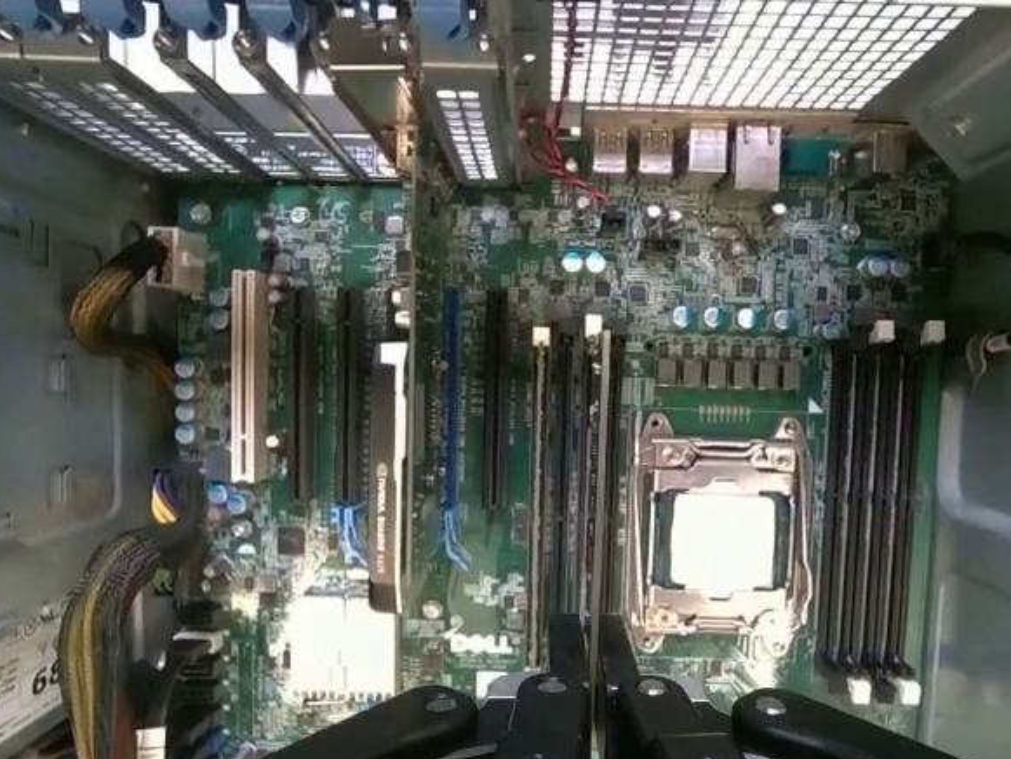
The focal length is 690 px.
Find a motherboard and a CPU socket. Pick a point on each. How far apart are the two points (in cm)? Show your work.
Motherboard: at (475, 413), depth ≈ 28.9 cm
CPU socket: at (719, 512), depth ≈ 28.4 cm
Gap across the image ≈ 10.9 cm
Depth gap = 28.9 − 28.4 = 0.5 cm
Total distance = √(gap across the image² + depth gap²) = √(10.9² + 0.5²) = 10.9 cm
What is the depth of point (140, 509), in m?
0.275
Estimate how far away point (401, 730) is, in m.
0.093
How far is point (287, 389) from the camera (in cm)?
28.6
